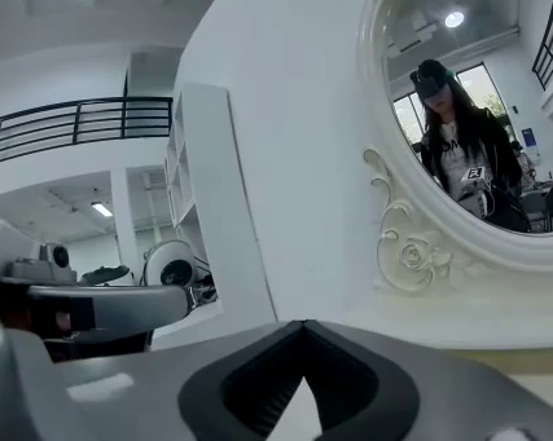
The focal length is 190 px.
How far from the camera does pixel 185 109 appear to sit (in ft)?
2.821

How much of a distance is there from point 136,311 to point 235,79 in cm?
116.0

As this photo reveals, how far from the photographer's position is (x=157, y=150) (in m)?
2.619

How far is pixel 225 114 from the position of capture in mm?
970

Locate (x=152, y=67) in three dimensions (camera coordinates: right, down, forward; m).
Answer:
(-2.553, -2.987, 3.037)

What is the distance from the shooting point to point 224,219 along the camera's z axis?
35.11 inches

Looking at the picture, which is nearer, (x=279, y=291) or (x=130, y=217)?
(x=279, y=291)

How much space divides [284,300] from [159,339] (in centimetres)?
55.1

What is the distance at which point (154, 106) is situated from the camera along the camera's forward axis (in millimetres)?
2833

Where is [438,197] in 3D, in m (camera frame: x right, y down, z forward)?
(0.265, -0.040, 0.256)

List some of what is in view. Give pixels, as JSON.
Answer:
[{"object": "mirror", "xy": [513, 102]}]

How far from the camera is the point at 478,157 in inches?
8.54

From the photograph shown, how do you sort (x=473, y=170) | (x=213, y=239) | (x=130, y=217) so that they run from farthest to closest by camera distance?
(x=130, y=217) → (x=213, y=239) → (x=473, y=170)

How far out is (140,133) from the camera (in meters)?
2.696

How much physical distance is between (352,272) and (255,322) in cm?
60.6

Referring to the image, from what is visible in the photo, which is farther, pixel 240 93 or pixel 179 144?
pixel 179 144

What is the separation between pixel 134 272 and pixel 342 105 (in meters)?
2.795

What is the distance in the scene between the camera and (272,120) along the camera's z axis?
0.703 meters
